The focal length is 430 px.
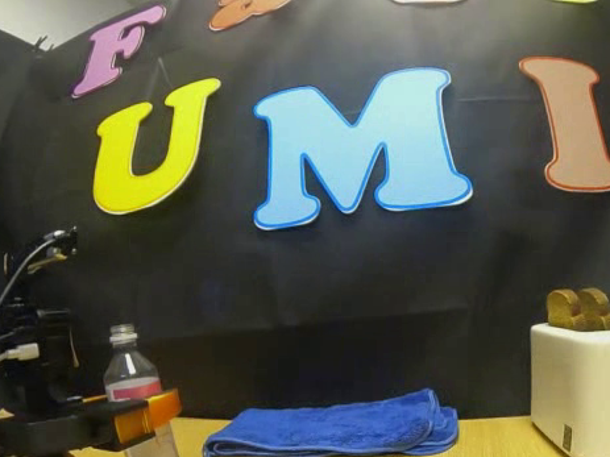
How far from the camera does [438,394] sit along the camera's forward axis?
56.9cm

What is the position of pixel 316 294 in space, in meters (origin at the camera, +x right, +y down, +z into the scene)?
(0.018, 0.117, 0.651)

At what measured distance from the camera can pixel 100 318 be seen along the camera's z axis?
0.766 metres

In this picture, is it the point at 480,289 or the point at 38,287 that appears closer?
the point at 480,289

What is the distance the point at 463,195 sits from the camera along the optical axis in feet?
2.043

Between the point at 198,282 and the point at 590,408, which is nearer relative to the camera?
the point at 590,408

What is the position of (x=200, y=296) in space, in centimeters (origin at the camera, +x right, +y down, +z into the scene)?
(-18.3, 12.6, 70.8)

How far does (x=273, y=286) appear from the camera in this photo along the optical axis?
26.53 inches

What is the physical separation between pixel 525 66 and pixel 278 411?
818mm

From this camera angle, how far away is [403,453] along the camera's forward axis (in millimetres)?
442

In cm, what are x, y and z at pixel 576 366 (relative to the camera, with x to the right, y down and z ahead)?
(27.7, 14.8, 34.1)

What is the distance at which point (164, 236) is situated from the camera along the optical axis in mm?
751

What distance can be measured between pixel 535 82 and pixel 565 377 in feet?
1.928

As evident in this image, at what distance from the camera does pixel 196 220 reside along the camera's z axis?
2.422 ft

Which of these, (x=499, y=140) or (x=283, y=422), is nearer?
(x=283, y=422)

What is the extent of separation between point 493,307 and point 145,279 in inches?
23.98

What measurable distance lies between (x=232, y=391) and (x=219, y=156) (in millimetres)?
479

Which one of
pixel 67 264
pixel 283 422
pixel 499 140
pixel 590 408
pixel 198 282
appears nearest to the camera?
pixel 590 408

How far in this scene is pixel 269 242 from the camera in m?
0.691

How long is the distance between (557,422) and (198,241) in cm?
63.9

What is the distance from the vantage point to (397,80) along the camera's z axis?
717 mm

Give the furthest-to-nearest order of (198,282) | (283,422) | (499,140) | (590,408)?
(198,282), (499,140), (283,422), (590,408)

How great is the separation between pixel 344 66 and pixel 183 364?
69.0 centimetres
